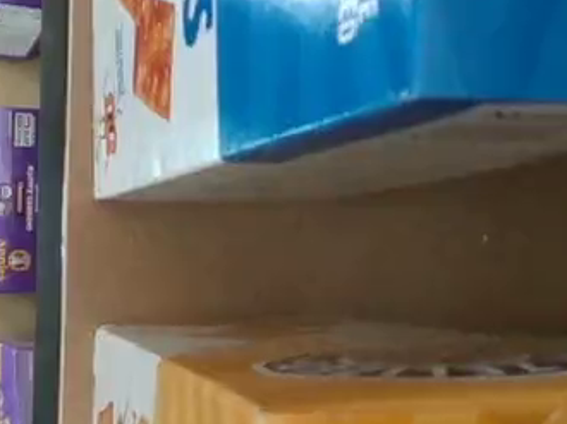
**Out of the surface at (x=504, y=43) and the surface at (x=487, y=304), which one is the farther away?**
In this photo, of the surface at (x=504, y=43) and the surface at (x=487, y=304), the more distant one is the surface at (x=487, y=304).

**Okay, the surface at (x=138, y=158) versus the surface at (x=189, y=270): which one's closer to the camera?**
Weighing the surface at (x=138, y=158) against the surface at (x=189, y=270) for camera distance, the nearer is the surface at (x=138, y=158).

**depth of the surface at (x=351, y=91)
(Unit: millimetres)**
The picture puts the surface at (x=351, y=91) at a depth of 139 mm.

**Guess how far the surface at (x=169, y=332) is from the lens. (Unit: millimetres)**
From the lens, the surface at (x=169, y=332) is about 292 mm away.

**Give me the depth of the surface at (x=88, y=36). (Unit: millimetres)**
The distance from the camera to the surface at (x=88, y=36) comes out to 321 mm.

